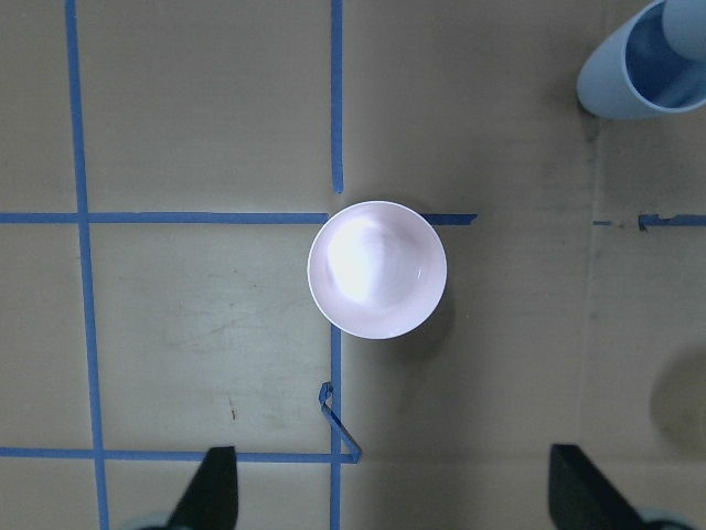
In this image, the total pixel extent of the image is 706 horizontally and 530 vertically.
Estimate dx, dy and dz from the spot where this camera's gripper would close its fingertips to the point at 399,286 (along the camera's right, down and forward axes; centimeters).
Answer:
(2.7, -3.8, 31.6)

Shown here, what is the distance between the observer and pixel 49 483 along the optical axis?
517 mm

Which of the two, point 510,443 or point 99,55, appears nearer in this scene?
point 99,55

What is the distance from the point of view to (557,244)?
473mm

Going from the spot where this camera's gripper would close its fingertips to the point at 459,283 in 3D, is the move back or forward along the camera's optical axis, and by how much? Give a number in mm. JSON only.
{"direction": "forward", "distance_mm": 319}

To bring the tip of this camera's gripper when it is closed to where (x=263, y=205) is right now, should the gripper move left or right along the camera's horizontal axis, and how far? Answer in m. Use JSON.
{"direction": "left", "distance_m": 0.100}

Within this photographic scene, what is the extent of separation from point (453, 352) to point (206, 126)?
312 mm

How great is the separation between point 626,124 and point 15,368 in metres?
0.62

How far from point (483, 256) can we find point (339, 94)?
0.651ft

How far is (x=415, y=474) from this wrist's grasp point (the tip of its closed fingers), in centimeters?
38.2

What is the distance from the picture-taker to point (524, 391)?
1.620 ft

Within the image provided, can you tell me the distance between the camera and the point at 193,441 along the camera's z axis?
19.99 inches

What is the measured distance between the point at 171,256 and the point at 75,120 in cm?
14.9

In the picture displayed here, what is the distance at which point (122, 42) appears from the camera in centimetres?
45.3

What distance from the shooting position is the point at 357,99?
17.99 inches

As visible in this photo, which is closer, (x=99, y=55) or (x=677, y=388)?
(x=99, y=55)

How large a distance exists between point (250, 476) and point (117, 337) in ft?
0.62

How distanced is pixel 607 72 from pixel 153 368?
0.47 meters

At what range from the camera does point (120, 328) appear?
1.614 feet

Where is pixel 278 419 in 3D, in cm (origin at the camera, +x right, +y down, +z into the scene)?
(-7.8, 15.2, 50.2)

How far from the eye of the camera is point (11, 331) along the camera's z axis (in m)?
0.49

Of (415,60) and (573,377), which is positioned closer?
(415,60)

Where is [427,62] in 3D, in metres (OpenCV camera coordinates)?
(0.062, -0.178, 0.451)

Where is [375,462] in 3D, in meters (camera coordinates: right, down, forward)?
(0.018, 0.197, 0.507)

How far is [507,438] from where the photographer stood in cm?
50.1
